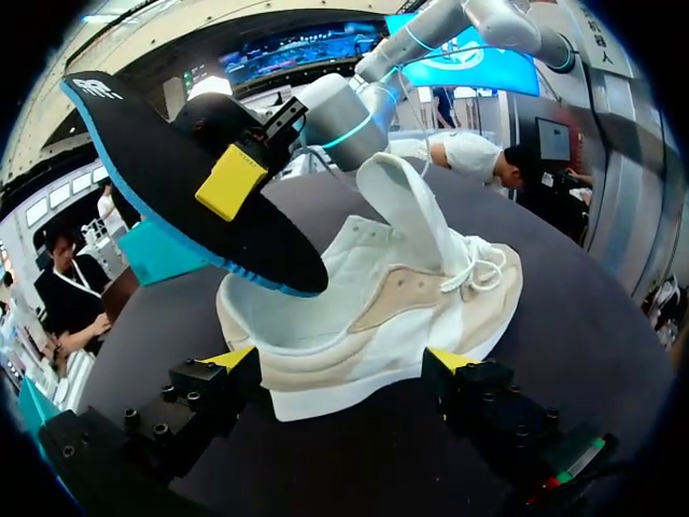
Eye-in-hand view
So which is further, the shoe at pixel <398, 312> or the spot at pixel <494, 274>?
The spot at pixel <494, 274>.

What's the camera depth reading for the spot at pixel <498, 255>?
0.152 meters.

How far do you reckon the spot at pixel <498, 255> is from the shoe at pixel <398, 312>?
0.103 meters.

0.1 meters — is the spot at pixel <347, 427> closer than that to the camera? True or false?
False.

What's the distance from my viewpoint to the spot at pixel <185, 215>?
0.069 meters.

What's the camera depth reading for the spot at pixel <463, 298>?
0.149 meters.

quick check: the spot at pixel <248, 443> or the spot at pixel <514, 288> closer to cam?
The spot at pixel <248, 443>.

